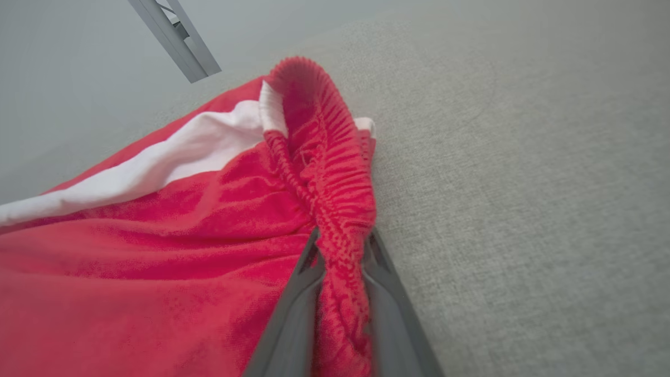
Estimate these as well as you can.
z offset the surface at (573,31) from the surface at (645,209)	7.4 cm
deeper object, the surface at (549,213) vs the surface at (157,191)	The surface at (157,191)
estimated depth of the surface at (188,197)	13.5 cm
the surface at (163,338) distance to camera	9.4 cm
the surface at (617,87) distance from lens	12.3 cm
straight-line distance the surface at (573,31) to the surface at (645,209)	13.1 cm
